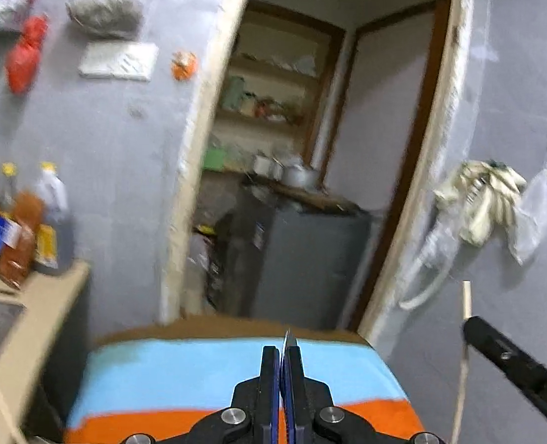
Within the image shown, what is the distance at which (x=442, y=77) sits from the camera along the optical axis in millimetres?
843

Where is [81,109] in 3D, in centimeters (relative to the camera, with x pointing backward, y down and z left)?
(-57.6, -28.1, 43.6)

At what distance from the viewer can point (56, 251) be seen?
0.55 m

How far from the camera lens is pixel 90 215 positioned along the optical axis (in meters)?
0.65

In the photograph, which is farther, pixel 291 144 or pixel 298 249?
pixel 291 144

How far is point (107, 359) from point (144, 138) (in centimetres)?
47.9

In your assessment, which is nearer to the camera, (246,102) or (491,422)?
(491,422)

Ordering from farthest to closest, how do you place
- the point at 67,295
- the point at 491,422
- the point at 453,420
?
1. the point at 453,420
2. the point at 491,422
3. the point at 67,295

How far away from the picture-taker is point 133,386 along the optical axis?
349 millimetres

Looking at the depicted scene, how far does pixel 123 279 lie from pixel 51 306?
0.832 feet

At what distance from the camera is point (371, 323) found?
103.4 centimetres

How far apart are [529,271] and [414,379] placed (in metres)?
0.57

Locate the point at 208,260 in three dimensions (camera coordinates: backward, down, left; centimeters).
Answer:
(-174.1, 21.8, 37.7)

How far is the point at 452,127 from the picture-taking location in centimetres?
85.4

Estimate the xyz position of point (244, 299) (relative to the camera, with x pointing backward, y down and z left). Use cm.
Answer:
(-140.6, 36.4, 13.8)

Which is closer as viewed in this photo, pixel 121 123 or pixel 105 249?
pixel 121 123

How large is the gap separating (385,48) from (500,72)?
0.86 metres

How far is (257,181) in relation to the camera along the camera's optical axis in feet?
6.35

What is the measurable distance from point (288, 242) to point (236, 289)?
0.47m

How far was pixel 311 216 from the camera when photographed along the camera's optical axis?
4.040 feet

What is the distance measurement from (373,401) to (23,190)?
0.90 m

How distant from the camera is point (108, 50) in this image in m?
0.55

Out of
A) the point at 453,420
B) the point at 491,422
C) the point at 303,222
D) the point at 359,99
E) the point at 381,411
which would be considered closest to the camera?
the point at 381,411
